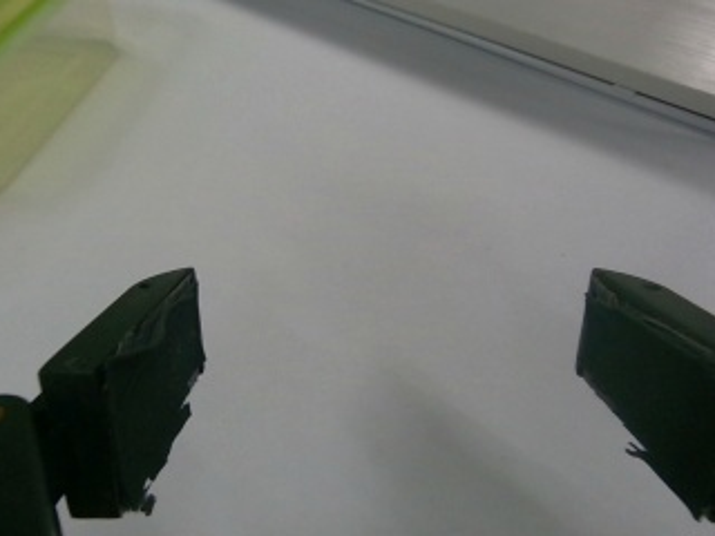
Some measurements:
Looking through the camera, point (452, 347) is about 16 centimeters away.
In camera coordinates, point (622, 79) has a depth of 22 centimeters.
The z-distance from the camera to point (649, 193) is 19 centimeters.
Point (633, 351) appears at a camera distance of 8 centimeters.
In the real scene, point (622, 79) and point (586, 398) are separated by 15 centimeters, point to point.
The distance between the lens and point (211, 231) is 19 centimeters.
The picture puts point (586, 398) at a depth of 15 centimeters.
